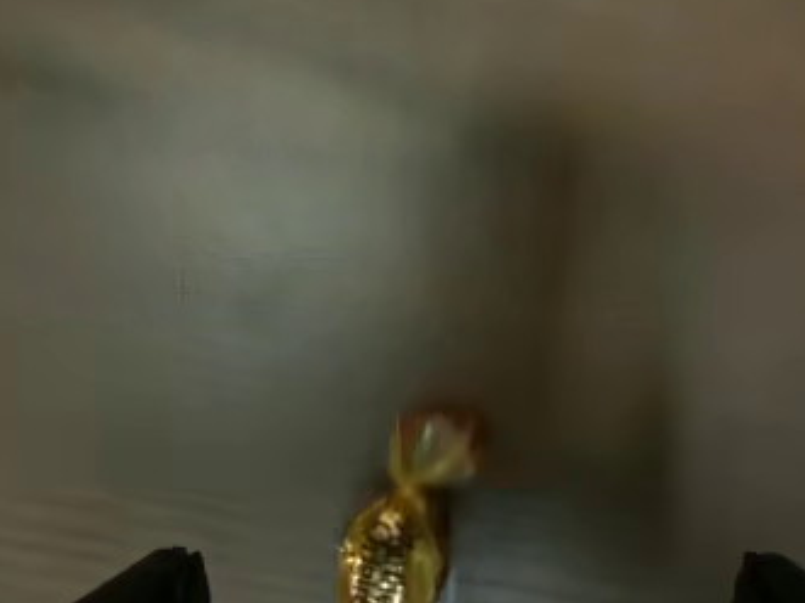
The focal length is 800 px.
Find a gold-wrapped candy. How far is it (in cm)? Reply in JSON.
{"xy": [395, 543], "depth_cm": 13.4}
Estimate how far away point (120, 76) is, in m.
0.15
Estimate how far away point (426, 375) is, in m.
0.16
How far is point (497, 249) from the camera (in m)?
0.15
